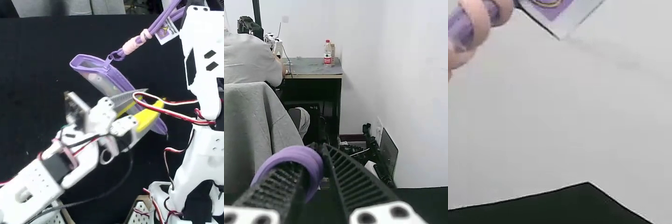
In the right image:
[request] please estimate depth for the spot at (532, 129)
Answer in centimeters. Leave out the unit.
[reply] 88.9
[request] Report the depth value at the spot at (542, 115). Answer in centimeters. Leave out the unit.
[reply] 87.1
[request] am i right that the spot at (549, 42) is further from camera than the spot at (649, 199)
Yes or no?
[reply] yes
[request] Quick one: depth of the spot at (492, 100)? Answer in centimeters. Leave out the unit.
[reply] 97.3
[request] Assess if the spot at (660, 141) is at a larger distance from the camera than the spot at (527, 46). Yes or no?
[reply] no
